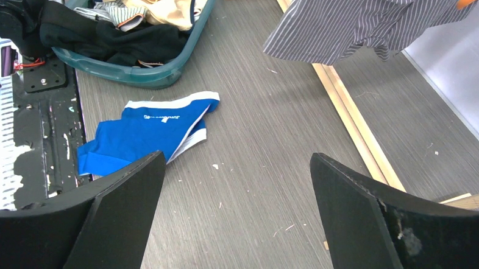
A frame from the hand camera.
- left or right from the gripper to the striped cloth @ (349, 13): right
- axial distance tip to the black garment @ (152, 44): 0.314 m
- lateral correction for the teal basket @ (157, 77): left by 0.135 m
